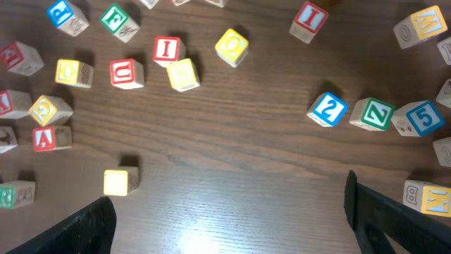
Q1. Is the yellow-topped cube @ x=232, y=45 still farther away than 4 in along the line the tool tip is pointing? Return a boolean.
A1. true

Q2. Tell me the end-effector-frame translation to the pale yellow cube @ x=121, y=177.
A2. 4.9 in to the left; 4.0 in down; 6.1 in forward

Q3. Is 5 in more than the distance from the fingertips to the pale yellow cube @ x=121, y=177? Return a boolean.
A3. false

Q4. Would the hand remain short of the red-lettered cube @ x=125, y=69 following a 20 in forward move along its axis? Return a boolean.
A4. false

